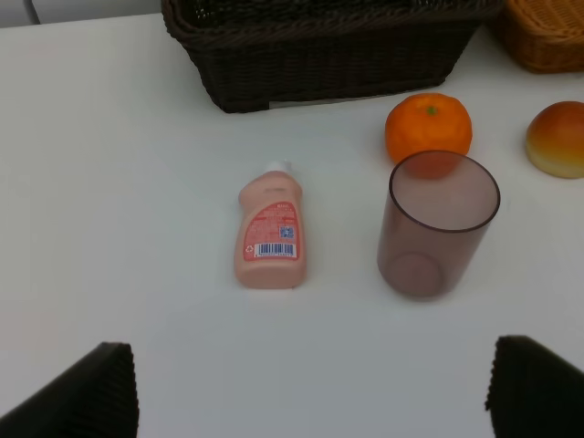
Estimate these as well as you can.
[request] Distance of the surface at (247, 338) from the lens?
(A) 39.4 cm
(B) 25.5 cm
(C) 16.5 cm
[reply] A
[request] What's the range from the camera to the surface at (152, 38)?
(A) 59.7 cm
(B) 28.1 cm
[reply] A
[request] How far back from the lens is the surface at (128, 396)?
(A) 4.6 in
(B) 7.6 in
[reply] A
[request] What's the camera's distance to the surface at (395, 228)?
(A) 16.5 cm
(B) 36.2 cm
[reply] B
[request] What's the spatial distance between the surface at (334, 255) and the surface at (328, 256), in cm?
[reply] 0.5 cm
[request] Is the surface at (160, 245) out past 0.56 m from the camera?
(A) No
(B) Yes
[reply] A
